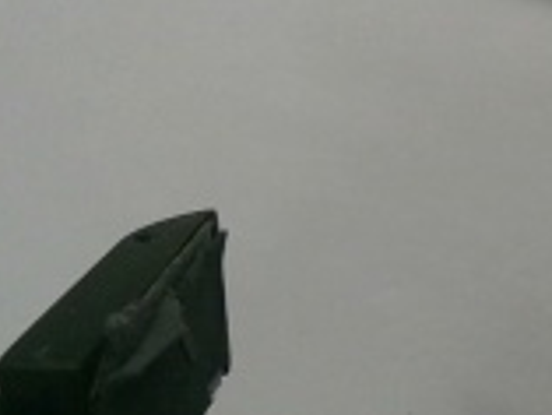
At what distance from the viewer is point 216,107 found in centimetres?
21.0

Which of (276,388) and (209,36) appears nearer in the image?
(276,388)

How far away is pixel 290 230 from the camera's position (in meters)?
0.184

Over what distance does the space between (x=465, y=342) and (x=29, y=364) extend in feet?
0.358

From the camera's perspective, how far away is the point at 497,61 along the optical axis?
19.8 centimetres

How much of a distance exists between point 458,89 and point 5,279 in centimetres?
12.0

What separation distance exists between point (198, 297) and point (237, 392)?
0.081 metres

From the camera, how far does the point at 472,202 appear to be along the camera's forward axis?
0.580 feet

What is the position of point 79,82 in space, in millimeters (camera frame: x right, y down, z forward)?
(-52, -34, 225)

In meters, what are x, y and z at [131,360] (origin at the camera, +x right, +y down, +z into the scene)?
(-0.013, 0.014, 0.075)

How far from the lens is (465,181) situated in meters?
0.180

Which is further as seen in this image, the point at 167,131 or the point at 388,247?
the point at 167,131

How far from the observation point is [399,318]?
16.5 centimetres

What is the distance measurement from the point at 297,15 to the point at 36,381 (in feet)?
0.559

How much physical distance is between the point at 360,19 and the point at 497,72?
44 millimetres

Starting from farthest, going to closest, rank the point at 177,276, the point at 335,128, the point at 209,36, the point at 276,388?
the point at 209,36 > the point at 335,128 > the point at 276,388 > the point at 177,276

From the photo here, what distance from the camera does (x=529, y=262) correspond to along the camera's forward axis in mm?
165

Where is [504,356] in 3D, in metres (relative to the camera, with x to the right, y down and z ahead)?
(0.048, 0.032, 0.155)

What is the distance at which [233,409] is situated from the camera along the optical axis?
0.164 m

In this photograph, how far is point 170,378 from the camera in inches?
3.24

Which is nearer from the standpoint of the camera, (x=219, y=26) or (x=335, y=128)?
(x=335, y=128)

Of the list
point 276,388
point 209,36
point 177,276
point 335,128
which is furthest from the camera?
point 209,36

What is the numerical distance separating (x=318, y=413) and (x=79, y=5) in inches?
5.83
